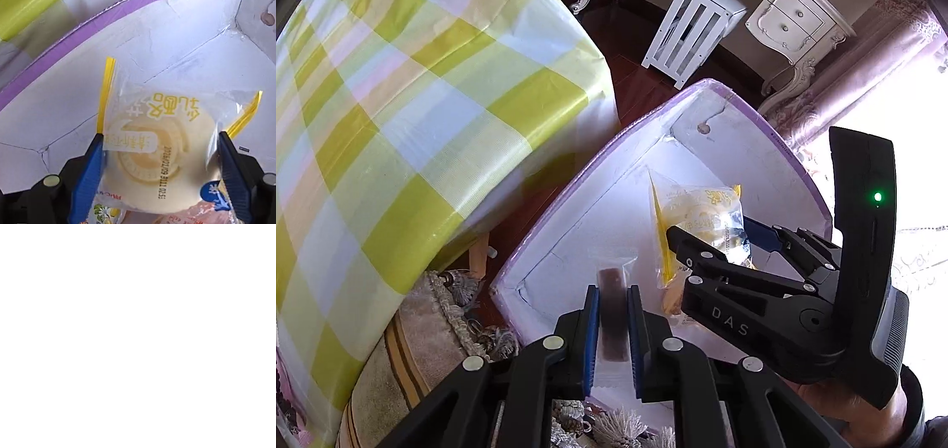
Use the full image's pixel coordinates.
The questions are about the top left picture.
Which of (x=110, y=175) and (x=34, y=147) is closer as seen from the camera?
(x=110, y=175)

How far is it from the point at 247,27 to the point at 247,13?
2.0 cm

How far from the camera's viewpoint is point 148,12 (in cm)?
15.2

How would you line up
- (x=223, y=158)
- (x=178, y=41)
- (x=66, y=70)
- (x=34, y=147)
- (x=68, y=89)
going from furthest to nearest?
(x=34, y=147)
(x=178, y=41)
(x=68, y=89)
(x=66, y=70)
(x=223, y=158)

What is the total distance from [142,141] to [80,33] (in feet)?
0.29

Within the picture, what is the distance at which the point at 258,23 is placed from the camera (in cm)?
19.8

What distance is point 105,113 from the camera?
120 mm

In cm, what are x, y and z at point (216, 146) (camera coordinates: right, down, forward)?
(3.6, 1.7, 9.7)

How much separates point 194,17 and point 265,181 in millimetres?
161

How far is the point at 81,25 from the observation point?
138 mm

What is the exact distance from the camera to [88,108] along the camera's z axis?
22.5 centimetres

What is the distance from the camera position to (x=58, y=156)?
0.24 metres

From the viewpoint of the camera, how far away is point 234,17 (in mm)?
220

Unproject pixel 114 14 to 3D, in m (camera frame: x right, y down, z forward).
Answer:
(-0.017, -0.066, 0.142)

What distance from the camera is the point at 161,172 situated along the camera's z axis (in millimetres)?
99

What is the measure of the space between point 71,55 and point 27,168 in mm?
134
